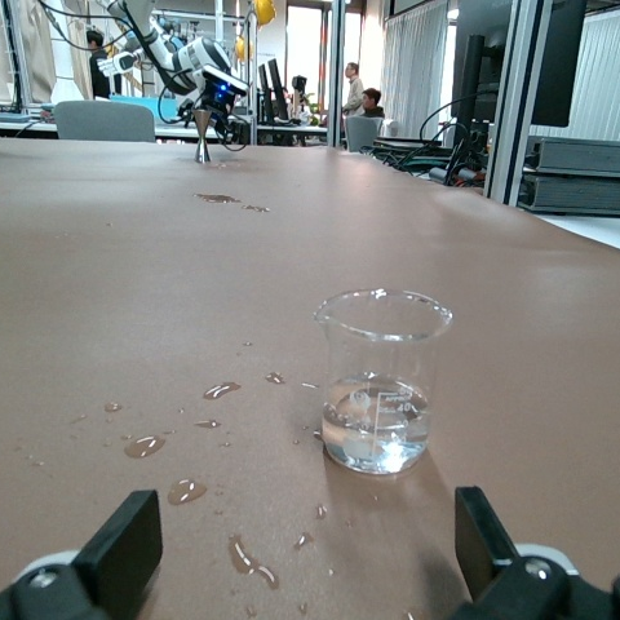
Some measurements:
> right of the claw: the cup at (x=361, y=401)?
Yes.
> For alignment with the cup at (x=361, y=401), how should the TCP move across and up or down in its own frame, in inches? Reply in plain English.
To line the gripper up with the cup at (x=361, y=401) in its own frame, it should move 0.7 in to the right and 0.9 in up.
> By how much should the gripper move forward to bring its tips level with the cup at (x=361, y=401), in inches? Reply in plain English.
Ignoring sideways offset, the cup at (x=361, y=401) is ahead of the fingertips along the gripper's axis by 1.1 in.
